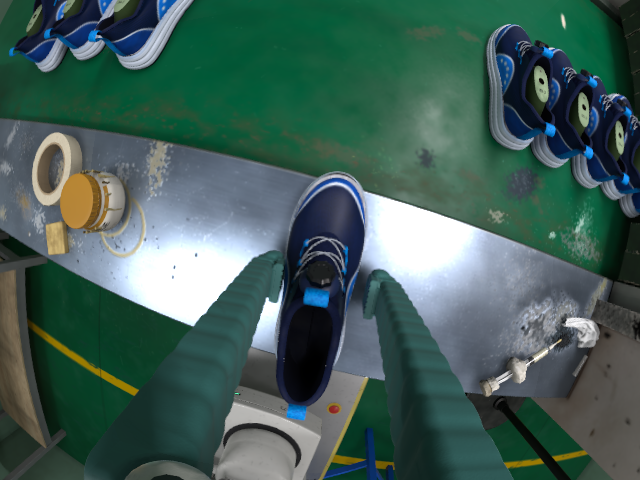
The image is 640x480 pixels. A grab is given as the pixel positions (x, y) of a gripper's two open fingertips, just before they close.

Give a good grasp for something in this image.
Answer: [[92, 236], [96, 167]]

